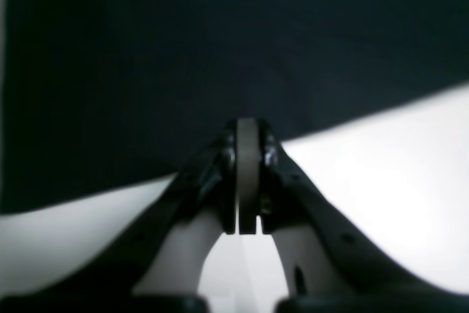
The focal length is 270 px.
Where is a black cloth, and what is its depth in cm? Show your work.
Location: (163, 46)
Opposite edges: (1, 86), (452, 86)
Size in pixels = 452 − 1 = 451 px
Actual size ≈ 37.5 cm
Distance = focal length × actual size ÷ size in pixels = 270 × 37.5 ÷ 451 = 22.5 cm
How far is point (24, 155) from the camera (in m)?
0.210
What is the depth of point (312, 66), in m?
0.221
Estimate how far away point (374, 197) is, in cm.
19.4
